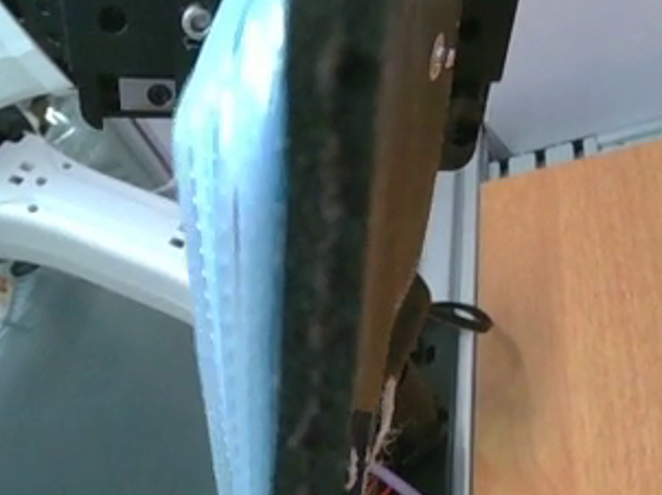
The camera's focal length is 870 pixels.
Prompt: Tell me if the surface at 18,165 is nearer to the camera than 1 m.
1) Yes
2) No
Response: 1)

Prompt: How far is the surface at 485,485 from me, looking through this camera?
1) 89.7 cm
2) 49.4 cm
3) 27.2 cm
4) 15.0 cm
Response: 2)

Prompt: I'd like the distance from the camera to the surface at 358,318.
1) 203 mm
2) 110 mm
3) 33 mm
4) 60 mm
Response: 4)

